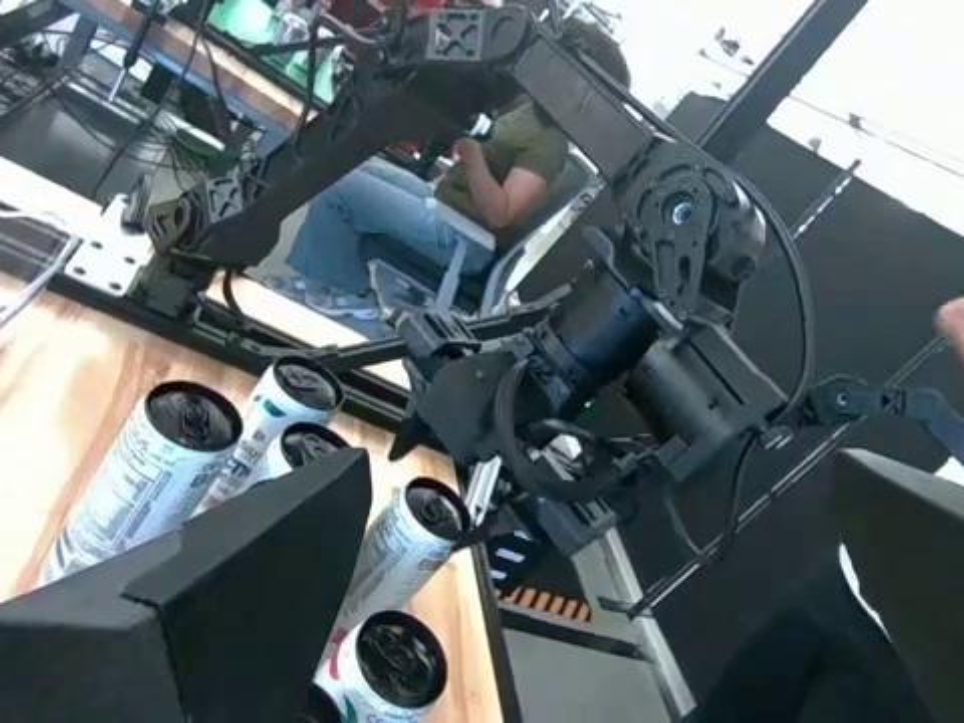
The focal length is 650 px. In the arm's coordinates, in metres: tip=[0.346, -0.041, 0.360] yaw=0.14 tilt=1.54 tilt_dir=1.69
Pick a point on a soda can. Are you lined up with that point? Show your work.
Soda can: at (382, 679)
Where the gripper would land if lowered straight down: below the picture
Error right in the picture ≈ 0.049 m
Error up in the picture ≈ 0.144 m
Picture right, in the arm's axes = (cos(yaw), sin(yaw)) = (cos(0.14), sin(0.14)) = (0.990, 0.140)
Picture up, in the arm's axes = (-sin(yaw), cos(yaw)) = (-0.140, 0.990)
Move = error right · picture right + error up · picture up = 0.049 · (0.990, 0.140) + 0.144 · (-0.140, 0.990) = (0.028, 0.149) m
Goal = tip + move = (0.346, -0.041) + (0.028, 0.149) = (0.374, 0.108) m
Length of the move = √(0.028² + 0.149²) = 0.152 m
Lined up (within 0.02 m)? 0.152 ≥ 0.02, so no
